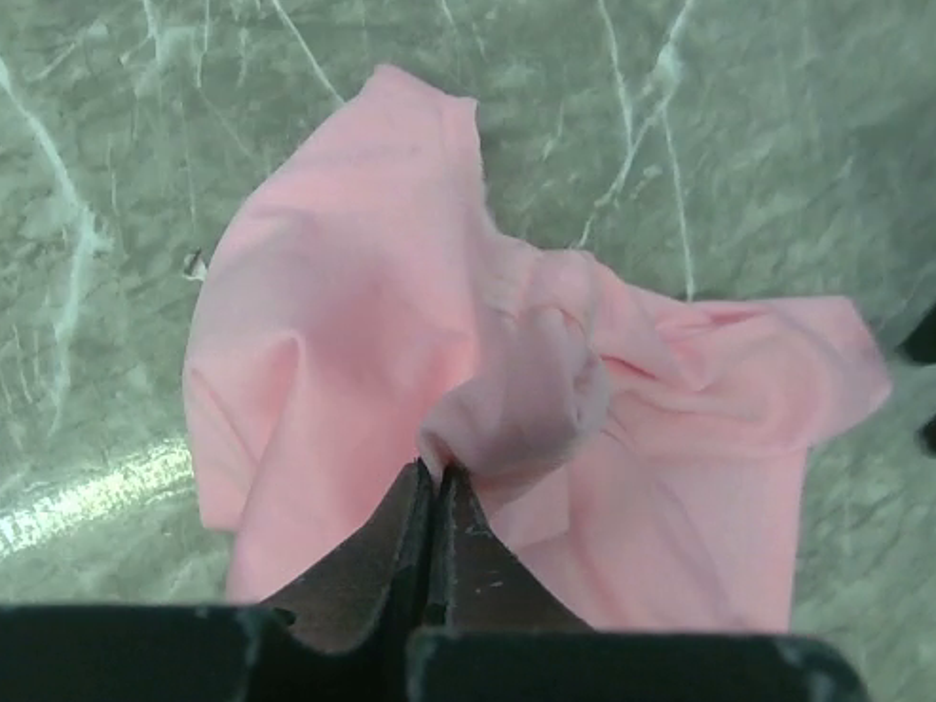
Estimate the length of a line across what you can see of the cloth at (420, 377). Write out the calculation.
True span ~ 27.2 cm
Endpoints: (203, 286), (796, 537)
Span in the image = sqrt((796 - 203)**2 + (537 - 286)**2) = 644 px
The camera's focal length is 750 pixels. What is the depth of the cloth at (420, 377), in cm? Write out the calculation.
Depth = focal length * true span / span in the image = 750 * 27.2 / 644 = 31.7 cm
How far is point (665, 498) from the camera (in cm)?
31.4
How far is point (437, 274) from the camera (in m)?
0.272
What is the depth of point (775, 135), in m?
0.355
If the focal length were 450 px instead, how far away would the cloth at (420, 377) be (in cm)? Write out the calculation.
Depth = focal length * true span / span in the image = 450 * 27.2 / 644 = 19.0 cm
